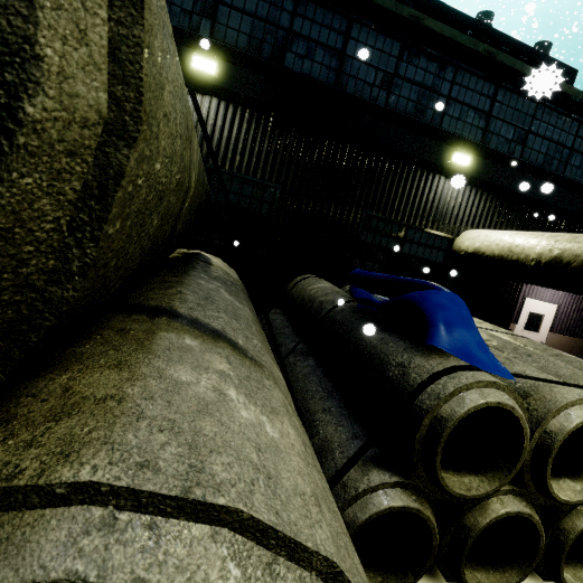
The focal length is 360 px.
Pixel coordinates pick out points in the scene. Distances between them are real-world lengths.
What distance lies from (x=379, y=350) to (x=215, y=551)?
10.1 feet

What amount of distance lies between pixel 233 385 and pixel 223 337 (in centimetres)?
58

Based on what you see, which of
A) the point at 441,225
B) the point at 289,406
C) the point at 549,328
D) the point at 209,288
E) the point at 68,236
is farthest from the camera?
the point at 549,328

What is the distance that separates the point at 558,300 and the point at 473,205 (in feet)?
21.5

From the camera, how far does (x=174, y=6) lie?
678cm

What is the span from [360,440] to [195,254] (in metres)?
3.53

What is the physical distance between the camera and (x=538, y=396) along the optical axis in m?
3.14

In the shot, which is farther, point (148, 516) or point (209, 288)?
point (209, 288)

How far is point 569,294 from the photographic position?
12.3 metres

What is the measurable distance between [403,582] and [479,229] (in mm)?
7722

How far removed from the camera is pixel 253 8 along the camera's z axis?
23.1 feet

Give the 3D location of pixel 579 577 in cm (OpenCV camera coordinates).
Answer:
(280, 279, 342)

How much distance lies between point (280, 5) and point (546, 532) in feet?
30.2

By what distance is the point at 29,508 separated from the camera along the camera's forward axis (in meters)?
0.76

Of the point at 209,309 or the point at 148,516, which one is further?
the point at 209,309

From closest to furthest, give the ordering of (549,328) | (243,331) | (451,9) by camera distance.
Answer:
(243,331) → (451,9) → (549,328)

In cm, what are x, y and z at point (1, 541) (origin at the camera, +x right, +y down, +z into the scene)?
(-55, 48, 71)

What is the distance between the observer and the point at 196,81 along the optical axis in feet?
22.9

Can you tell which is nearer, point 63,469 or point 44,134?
point 44,134

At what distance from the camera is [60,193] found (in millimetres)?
629

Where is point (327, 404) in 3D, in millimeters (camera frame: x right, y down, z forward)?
(393, 1228, 3896)

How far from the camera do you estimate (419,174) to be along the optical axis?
27.0 ft

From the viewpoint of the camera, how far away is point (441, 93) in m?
8.12
